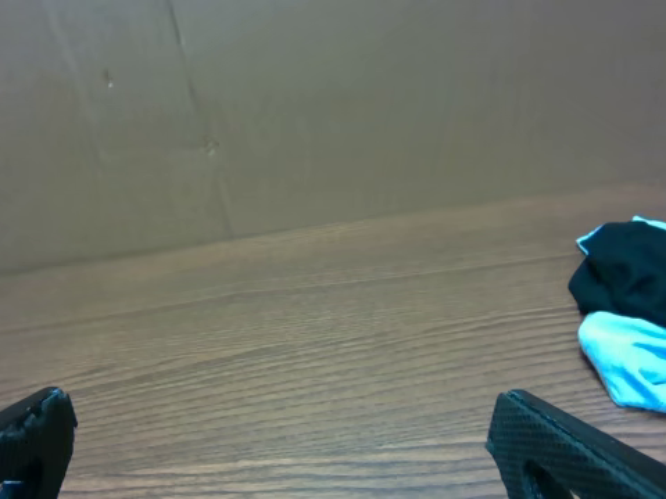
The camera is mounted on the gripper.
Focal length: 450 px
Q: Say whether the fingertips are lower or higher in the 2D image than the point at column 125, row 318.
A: lower
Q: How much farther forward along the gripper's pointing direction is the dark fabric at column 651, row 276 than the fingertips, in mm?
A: 229mm
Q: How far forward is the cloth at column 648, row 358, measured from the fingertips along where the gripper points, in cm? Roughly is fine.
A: 17cm
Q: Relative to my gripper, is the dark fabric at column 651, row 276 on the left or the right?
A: right
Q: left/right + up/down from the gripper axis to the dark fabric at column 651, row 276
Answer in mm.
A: right: 279mm, down: 89mm
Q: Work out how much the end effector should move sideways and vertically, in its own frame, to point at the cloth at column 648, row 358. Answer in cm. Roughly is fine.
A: right: 24cm, down: 12cm
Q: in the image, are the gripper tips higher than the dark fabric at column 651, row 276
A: no
